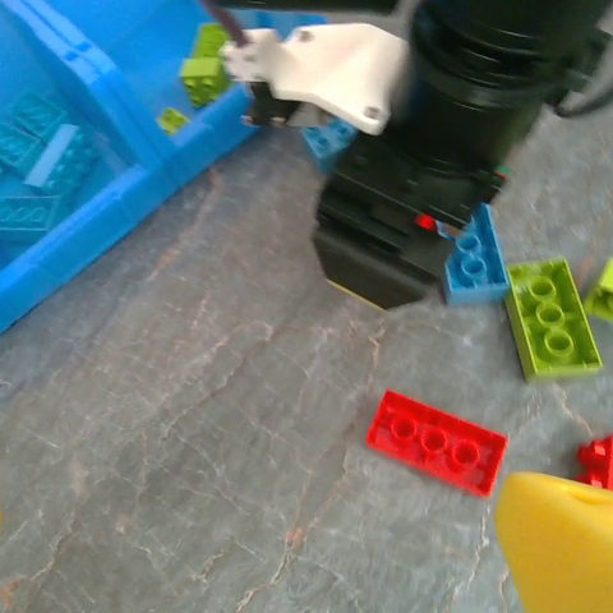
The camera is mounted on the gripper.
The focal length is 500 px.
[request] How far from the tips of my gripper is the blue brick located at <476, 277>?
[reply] About 0.242 m from the blue brick located at <476, 277>.
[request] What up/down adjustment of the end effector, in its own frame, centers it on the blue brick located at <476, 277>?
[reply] For the arm to point straight at the blue brick located at <476, 277>, its up/down shift in the tool frame is 0.038 m down.
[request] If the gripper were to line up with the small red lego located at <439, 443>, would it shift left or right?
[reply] Right, judging by the image.
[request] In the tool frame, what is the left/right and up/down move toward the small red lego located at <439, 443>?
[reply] Aligning the claw with the small red lego located at <439, 443> in the tool frame takes 0.102 m right and 0.106 m down.
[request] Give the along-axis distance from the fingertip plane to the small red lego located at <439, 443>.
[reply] Around 0.137 m to go.
